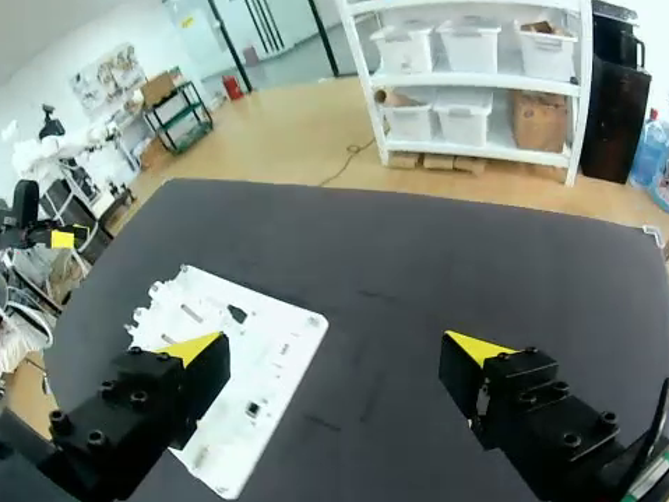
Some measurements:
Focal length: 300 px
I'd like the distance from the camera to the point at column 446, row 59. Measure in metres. Maybe 1.1 m.
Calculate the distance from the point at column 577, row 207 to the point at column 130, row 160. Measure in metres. Straight line: 4.0 m.
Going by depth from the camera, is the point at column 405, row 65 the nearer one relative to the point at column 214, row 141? yep
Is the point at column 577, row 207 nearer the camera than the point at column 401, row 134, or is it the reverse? The point at column 577, row 207 is closest.
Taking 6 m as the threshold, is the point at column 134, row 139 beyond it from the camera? nope
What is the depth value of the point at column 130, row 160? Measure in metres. Somewhere near 2.7 m.
